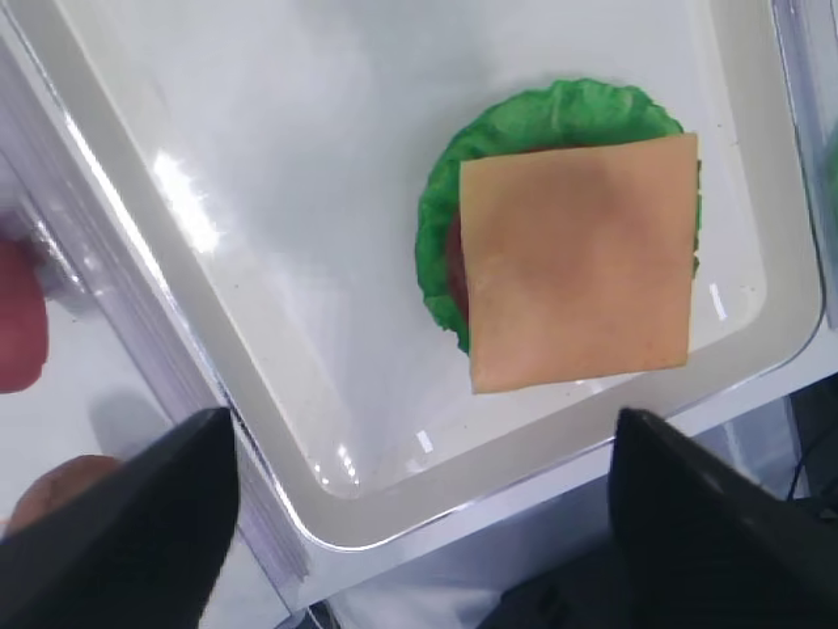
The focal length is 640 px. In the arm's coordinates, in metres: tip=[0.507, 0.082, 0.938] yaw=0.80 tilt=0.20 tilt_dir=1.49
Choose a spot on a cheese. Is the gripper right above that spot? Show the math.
Cheese: at (576, 262)
Spot straight below the gripper: (362, 263)
Gap right in the image ≈ 0.074 m
Gap up in the image ≈ 0.007 m
Image right, in the arm's axes = (cos(yaw), sin(yaw)) = (cos(0.80), sin(0.80)) = (0.697, 0.717)
Image up, in the arm's axes = (-sin(yaw), cos(yaw)) = (-0.717, 0.697)
Move = gap right × image right + gap up × image up = 0.074 × (0.697, 0.717) + 0.007 × (-0.717, 0.697) = (0.047, 0.058) m
New position = tip + move = (0.507, 0.082) + (0.047, 0.058) = (0.554, 0.140) m
Length of the move = √(0.047² + 0.058²) = 0.075 m
Lined up (within 0.02 m)? 0.075 ≥ 0.02, so no
